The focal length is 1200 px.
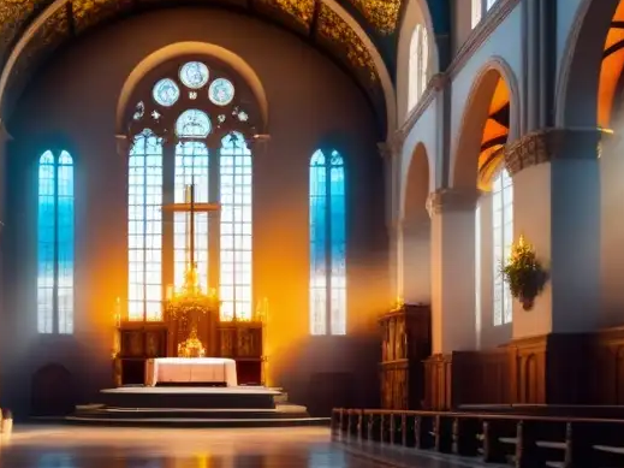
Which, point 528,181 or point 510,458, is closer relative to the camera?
point 510,458

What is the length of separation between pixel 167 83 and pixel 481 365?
15277 mm

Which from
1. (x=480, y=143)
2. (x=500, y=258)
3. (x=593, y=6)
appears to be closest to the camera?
(x=593, y=6)

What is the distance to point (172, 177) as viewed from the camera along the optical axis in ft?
118

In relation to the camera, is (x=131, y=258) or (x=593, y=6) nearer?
(x=593, y=6)

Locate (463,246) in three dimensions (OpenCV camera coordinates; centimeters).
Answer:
(331, 26, 2677)

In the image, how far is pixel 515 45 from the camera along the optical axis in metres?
21.2

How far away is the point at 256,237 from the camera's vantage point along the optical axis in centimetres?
3571

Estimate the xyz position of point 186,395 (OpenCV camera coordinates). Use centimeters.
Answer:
(-287, 370, 2741)

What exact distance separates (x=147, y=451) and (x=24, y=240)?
20.2m

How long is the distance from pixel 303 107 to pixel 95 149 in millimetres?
6381

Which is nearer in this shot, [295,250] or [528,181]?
[528,181]

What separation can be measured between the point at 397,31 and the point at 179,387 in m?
11.0

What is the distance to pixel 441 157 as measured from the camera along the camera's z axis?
2681 centimetres

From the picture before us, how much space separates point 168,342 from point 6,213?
6.13m

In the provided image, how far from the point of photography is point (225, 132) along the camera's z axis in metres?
36.3

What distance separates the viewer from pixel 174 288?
34.7 meters

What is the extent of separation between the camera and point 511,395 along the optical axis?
2083cm

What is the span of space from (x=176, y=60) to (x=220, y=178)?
155 inches

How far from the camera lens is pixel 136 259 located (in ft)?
116

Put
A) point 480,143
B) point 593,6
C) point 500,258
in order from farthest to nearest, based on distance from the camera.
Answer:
point 500,258
point 480,143
point 593,6

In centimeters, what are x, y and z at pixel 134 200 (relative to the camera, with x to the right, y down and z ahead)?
(-532, -101, 3564)

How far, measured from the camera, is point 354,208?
36.0m
